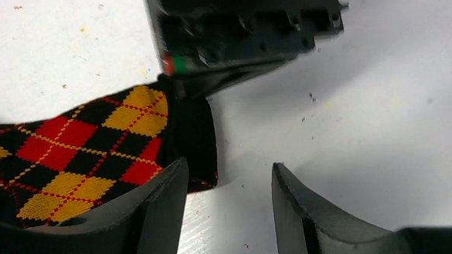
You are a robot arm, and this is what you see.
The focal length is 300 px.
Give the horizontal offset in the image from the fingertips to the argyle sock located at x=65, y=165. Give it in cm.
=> 10.7 cm left.
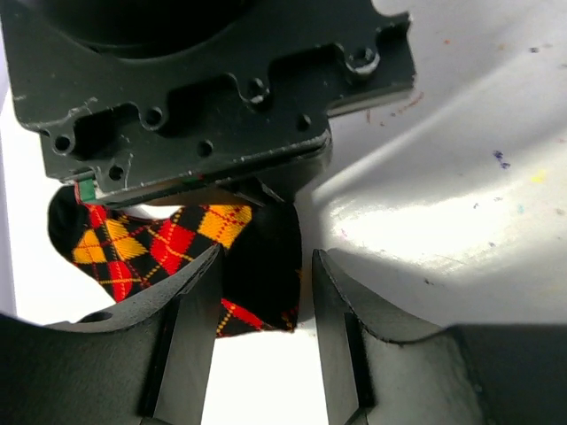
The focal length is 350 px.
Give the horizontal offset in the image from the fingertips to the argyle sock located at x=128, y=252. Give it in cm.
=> 10.2 cm left.
